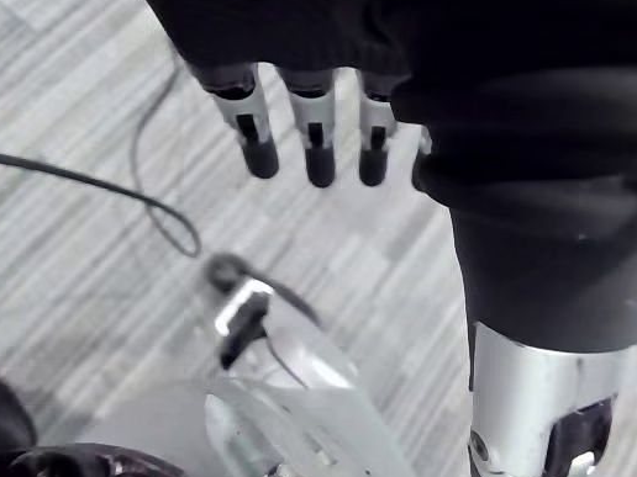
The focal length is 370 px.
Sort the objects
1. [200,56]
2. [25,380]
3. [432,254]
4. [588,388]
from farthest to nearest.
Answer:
[432,254], [25,380], [588,388], [200,56]

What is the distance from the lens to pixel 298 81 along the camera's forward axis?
0.508ft

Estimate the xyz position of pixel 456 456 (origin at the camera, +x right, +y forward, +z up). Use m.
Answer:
(0.272, 0.693, -0.432)

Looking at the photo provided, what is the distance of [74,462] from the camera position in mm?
170

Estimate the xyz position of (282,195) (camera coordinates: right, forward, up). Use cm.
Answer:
(-6.2, 67.1, 7.5)

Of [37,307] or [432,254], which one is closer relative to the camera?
[37,307]

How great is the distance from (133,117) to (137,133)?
2.6 cm

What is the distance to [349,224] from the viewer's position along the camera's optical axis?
694 mm

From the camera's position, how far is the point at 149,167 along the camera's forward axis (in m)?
0.63

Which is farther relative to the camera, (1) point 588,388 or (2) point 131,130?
(2) point 131,130

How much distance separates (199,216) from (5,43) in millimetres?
366

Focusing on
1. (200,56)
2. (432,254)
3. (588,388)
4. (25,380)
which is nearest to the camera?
(200,56)

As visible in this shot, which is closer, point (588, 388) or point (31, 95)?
point (588, 388)

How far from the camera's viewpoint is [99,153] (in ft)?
2.01

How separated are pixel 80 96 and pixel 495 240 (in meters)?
0.71

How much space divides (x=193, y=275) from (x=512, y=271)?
60.3 centimetres

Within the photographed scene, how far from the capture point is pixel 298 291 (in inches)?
25.87

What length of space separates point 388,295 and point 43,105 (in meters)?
0.63

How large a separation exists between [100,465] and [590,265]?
0.688ft

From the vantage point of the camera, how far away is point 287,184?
675 mm

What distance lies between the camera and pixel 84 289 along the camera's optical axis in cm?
58.4

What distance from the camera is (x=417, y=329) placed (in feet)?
2.31

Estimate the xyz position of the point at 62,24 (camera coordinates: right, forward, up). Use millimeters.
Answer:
(-389, 625, 327)
